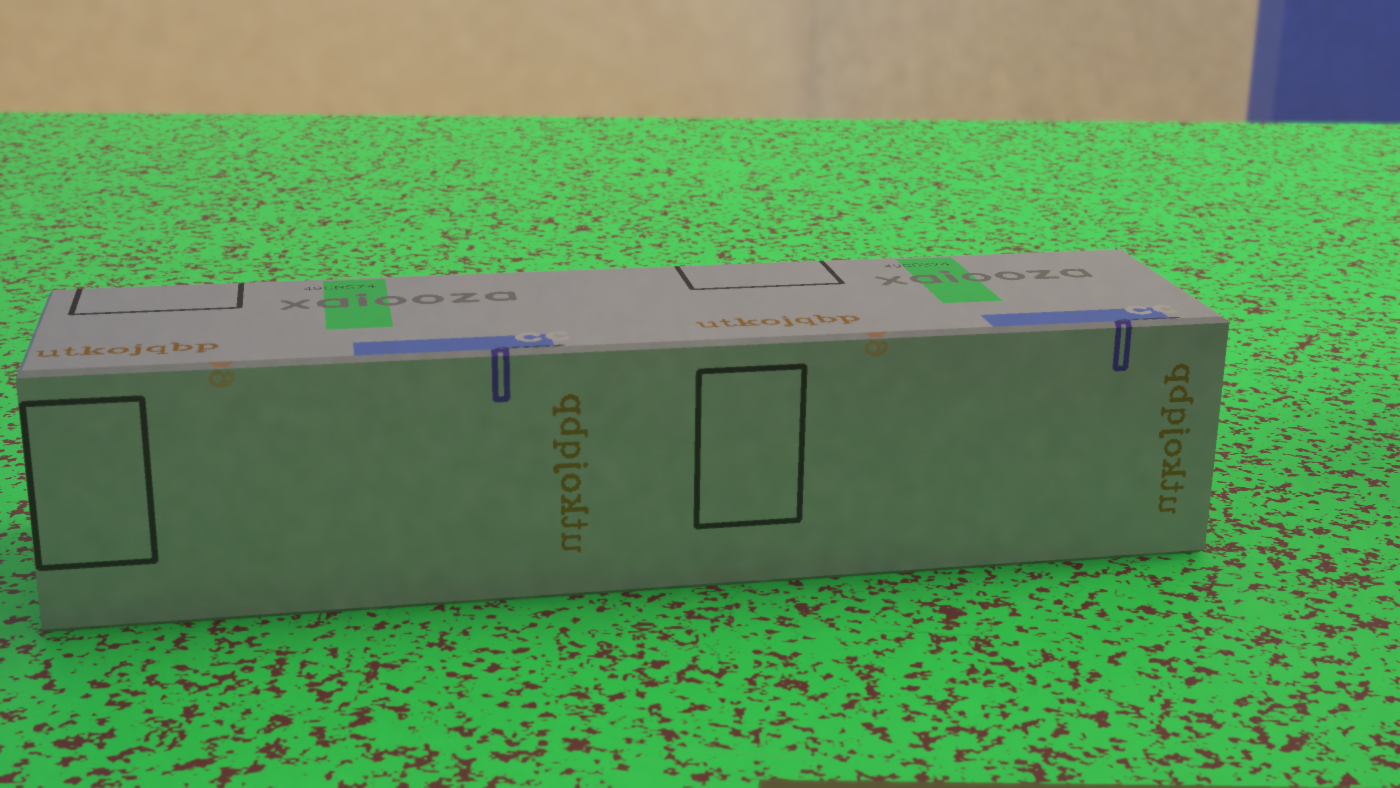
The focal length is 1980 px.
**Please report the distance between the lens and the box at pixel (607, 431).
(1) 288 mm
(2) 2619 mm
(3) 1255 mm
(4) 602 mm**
(1) 288 mm

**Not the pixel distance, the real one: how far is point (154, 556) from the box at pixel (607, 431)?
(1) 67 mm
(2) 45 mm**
(1) 67 mm

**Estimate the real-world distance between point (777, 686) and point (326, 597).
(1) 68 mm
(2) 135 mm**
(1) 68 mm

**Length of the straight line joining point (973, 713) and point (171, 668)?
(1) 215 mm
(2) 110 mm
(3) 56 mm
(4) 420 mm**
(2) 110 mm

